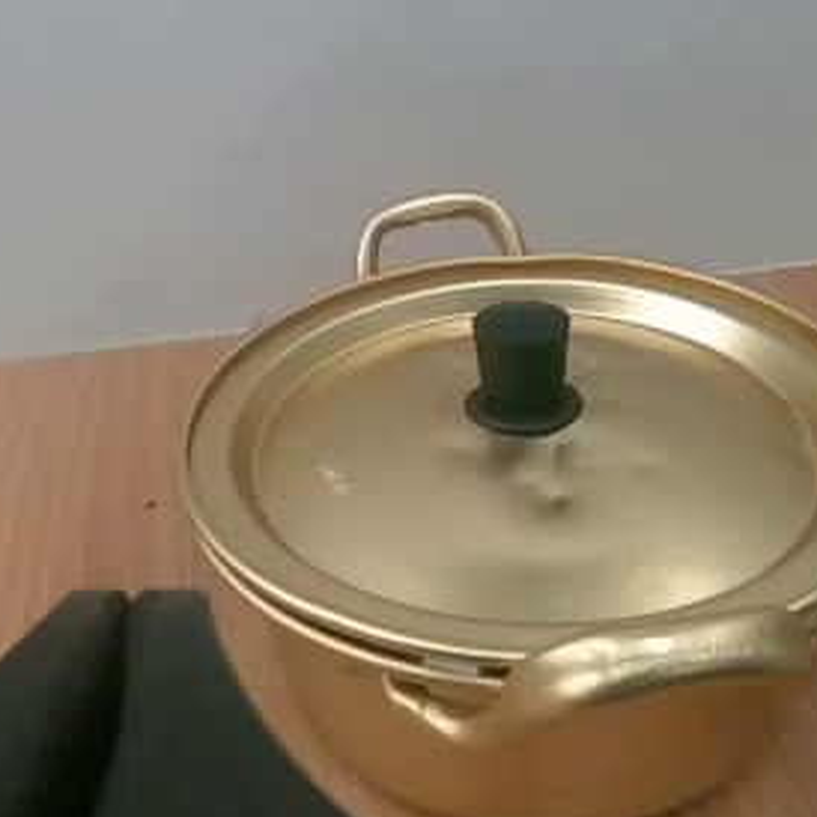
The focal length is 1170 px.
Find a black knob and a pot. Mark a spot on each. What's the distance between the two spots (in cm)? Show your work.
Black knob: pixel (520, 398), depth ≈ 27.3 cm
Pot: pixel (547, 514), depth ≈ 24.9 cm
Gap across the image ≈ 2.4 cm
Depth gap = 27.3 − 24.9 = 2.4 cm
Distance = √(gap across the image² + depth gap²) = √(2.4² + 2.4²) = 3.4 cm
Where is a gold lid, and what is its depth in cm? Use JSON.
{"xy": [732, 469], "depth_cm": 25.8}
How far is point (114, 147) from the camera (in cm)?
45.6
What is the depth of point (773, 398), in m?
0.288
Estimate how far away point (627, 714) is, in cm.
22.6
